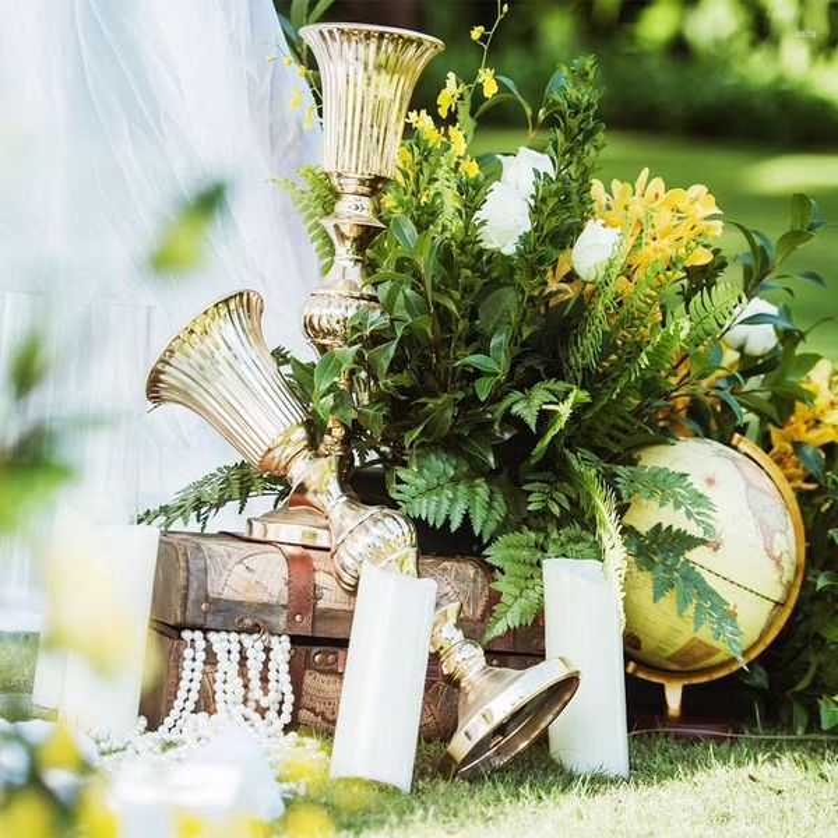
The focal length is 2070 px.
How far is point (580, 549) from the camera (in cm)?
202.4
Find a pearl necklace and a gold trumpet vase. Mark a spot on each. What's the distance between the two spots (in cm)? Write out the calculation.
Pearl necklace: at (228, 701), depth ≈ 194.4 cm
Gold trumpet vase: at (274, 428), depth ≈ 208.0 cm
Gap across the image ≈ 25.9 cm
Depth gap = 208.0 − 194.4 = 13.6 cm
Straight-line distance = √(gap across the image² + depth gap²) = √(25.9² + 13.6²) = 29.3 cm
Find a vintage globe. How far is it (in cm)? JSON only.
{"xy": [725, 562], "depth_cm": 211.6}
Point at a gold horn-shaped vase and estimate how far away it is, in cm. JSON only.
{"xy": [359, 162], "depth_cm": 208.6}
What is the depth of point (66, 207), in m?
2.385
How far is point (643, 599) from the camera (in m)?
2.119
